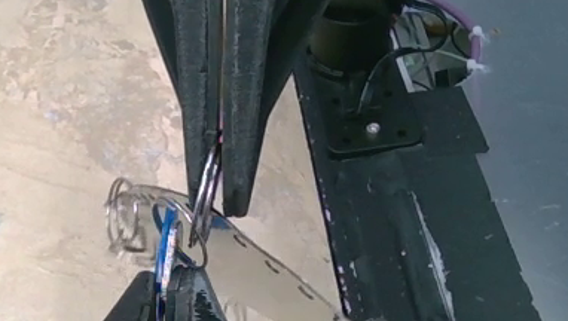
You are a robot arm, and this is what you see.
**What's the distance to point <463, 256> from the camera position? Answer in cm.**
approximately 42.8 centimeters

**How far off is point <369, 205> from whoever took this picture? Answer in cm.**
approximately 45.6 centimeters

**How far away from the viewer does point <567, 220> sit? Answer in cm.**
approximately 44.2 centimeters

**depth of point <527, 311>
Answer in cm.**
approximately 40.5 centimeters

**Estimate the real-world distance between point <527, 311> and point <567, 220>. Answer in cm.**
approximately 7.4 centimeters

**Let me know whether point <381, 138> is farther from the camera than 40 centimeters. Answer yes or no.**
yes

